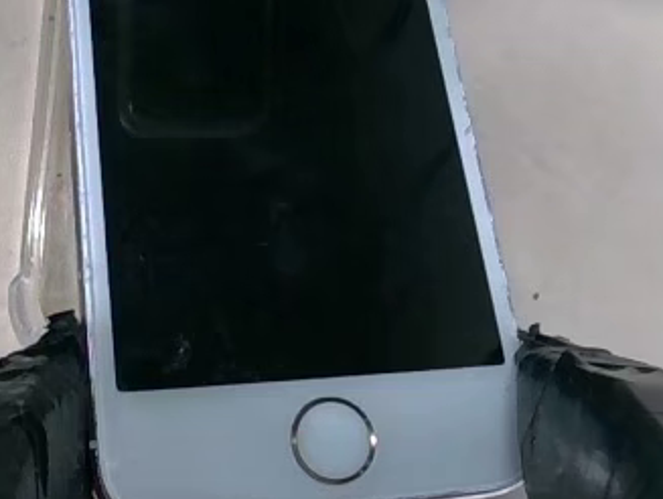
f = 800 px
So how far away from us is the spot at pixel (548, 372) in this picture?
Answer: The depth is 3.7 inches.
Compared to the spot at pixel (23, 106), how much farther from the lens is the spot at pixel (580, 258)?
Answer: My estimate is 1.0 inches.
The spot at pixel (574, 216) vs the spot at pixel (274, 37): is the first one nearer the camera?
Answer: no
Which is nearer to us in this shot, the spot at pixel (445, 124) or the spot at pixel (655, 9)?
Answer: The spot at pixel (445, 124).
